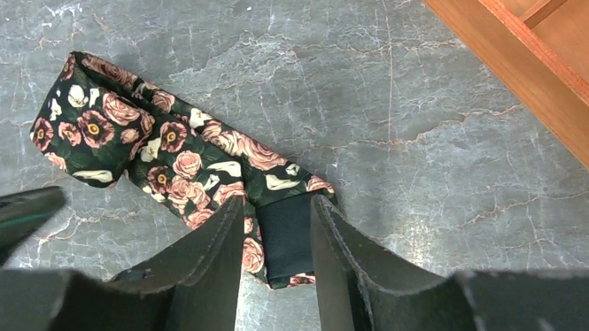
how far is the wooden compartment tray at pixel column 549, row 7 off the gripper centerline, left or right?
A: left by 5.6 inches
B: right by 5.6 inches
B: right by 5.6 inches

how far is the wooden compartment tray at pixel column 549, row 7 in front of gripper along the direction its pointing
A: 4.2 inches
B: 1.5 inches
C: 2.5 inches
A: 4.2 inches

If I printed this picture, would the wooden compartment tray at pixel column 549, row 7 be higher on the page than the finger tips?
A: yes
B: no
A: yes

